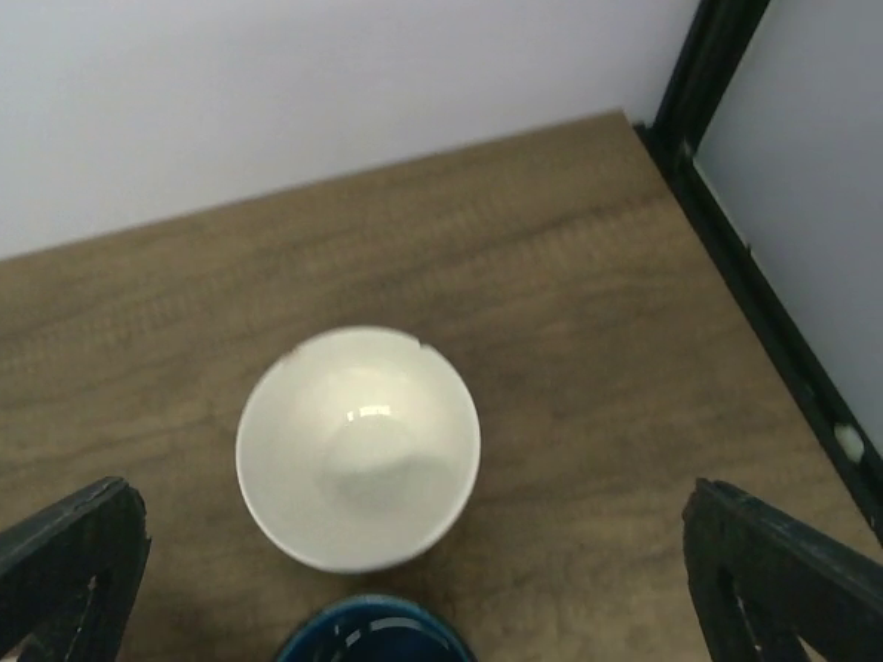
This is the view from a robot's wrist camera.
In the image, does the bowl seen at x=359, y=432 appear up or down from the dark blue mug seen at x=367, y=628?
Up
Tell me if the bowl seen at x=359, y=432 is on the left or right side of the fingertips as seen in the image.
Left
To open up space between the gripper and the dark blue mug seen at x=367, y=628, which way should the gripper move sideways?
Right
